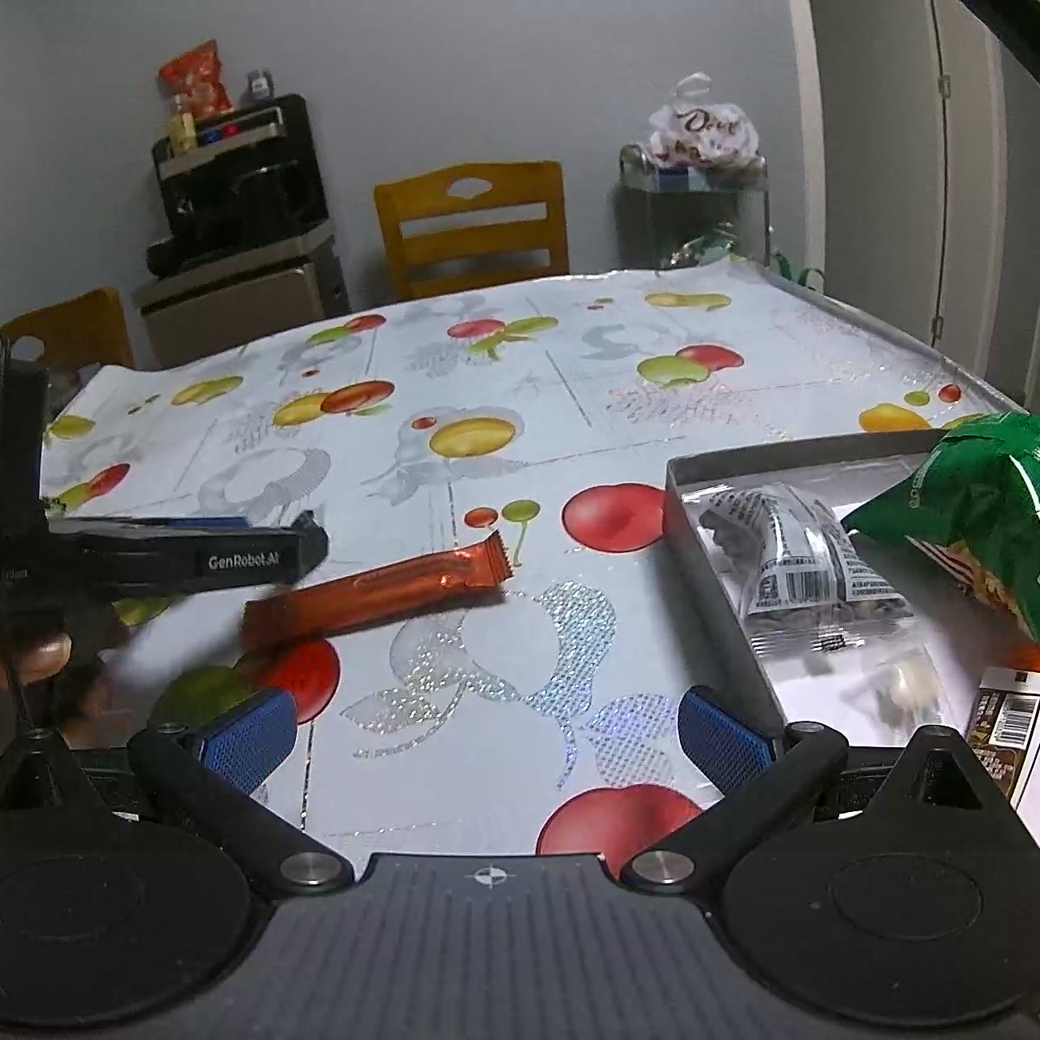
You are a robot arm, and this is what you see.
Measured from the camera, the orange packet seen at x=394, y=590 is 9.8 in away.
To fit around the orange packet seen at x=394, y=590, the fingers should spread 0.9 in.
